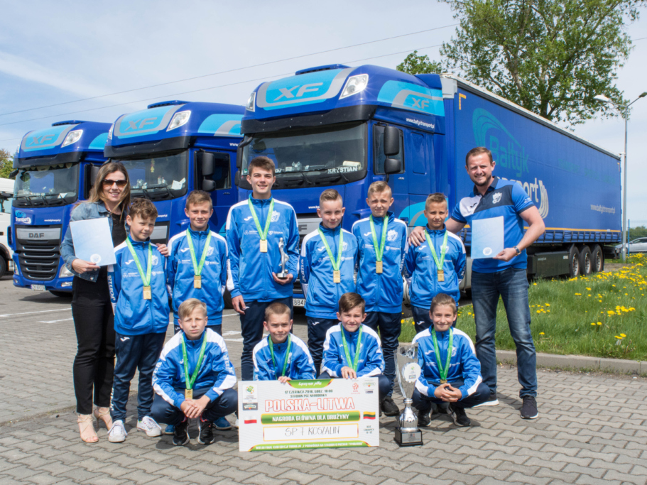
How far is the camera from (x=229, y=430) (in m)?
4.31

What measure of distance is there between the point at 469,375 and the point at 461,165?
569 cm

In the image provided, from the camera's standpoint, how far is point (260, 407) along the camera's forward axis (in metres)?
3.85

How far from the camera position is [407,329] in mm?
7554

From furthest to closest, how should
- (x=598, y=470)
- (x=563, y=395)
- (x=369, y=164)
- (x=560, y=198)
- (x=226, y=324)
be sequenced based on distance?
(x=560, y=198) > (x=226, y=324) > (x=369, y=164) > (x=563, y=395) > (x=598, y=470)

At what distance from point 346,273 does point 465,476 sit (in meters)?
1.87

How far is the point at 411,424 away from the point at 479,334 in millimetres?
1243

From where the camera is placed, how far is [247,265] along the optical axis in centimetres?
462

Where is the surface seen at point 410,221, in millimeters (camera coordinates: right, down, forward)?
(1232, -293, 8251)

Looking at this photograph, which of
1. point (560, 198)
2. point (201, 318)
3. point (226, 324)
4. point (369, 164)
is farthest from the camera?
point (560, 198)

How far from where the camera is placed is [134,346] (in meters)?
4.07

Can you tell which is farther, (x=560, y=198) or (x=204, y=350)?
(x=560, y=198)

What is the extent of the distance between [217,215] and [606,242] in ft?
48.2

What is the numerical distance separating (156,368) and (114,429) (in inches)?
20.8

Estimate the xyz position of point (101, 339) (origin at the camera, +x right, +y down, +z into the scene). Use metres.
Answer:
(-1.59, 0.69, 4.15)

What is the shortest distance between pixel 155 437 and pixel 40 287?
9273 millimetres

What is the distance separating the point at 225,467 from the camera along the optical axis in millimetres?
3551

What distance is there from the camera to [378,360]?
14.4ft

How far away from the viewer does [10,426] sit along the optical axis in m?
4.43

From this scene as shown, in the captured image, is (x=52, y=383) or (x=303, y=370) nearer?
(x=303, y=370)

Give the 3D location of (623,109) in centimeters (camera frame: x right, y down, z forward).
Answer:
(1536, -681, 2981)

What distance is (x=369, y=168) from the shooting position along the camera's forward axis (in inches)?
309

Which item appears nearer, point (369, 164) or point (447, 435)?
point (447, 435)
